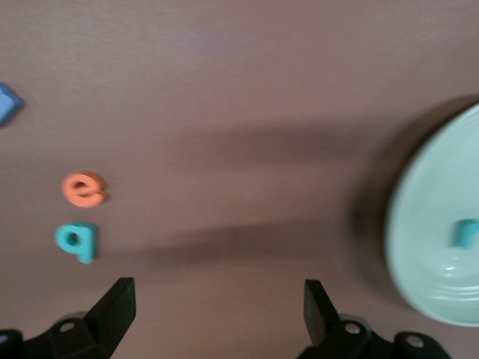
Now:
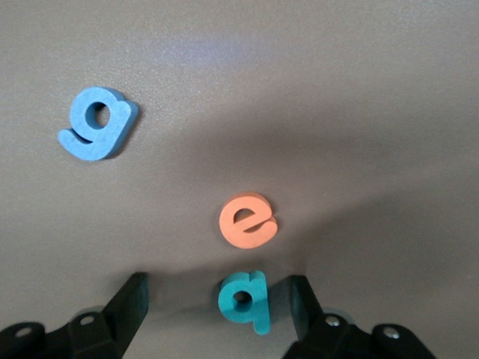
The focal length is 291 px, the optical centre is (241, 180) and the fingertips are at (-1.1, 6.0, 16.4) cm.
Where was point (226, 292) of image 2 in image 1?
[62, 231]
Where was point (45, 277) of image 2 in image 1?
out of view
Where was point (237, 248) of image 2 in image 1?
[73, 205]
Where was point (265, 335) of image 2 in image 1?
[87, 264]
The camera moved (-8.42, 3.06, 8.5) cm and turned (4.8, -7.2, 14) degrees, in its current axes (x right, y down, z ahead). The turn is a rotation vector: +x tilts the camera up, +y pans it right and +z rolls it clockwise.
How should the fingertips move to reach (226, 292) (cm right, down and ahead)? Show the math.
Match in image 1: (62, 231)
Lens distortion: small
With the camera's turn undone = (62, 231) rotated by (-4.8, 7.2, -14) degrees = (125, 288)
Disparity in x = 125 - 226 = -101 px
Pixels from centre = 125 - 241 = -116 px
Depth = (focal length * move right - pixels from centre * move ahead) / disparity = (291 * (-8.42) - (-116) * 8.5) / (-101) = (-2450.22 - (-986)) / (-101) = -1464.22 / (-101) = 14.5 cm
Right of the camera = (x - centre x) * depth / focal length = (226 - 241) * 14.5 / 291 = -0.7 cm
Down from the camera = (y - centre y) * depth / focal length = (292 - 180) * 14.5 / 291 = 5.6 cm
Offset = (right, down, depth) - fingertips = (-0.7, 5.6, 14.5) - (-1.1, 6.0, 16.4) = (0.4, -0.4, -1.9) cm
Between the fingers? yes
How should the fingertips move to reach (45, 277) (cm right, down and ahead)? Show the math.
Match in image 1: out of view, so can't triangulate
Depth ≈ 14.9 cm
Right of the camera ≈ -10.2 cm
Down from the camera ≈ 5.1 cm
Offset = (right, down, depth) - fingertips = (-10.2, 5.1, 14.9) - (-1.1, 6.0, 16.4) = (-9.1, -0.9, -1.5) cm
Between the fingers? no
